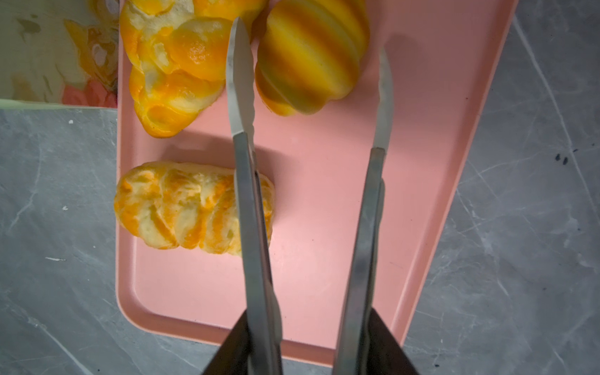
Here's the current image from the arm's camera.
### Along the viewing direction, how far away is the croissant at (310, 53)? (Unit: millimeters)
140 millimeters

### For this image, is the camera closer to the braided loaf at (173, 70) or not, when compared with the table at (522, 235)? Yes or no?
yes

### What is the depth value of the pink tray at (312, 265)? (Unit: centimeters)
21.9 centimeters

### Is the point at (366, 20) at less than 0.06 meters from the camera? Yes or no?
no

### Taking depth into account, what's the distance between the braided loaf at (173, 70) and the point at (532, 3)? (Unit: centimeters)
26.1 centimeters

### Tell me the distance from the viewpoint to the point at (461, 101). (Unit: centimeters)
18.1 centimeters

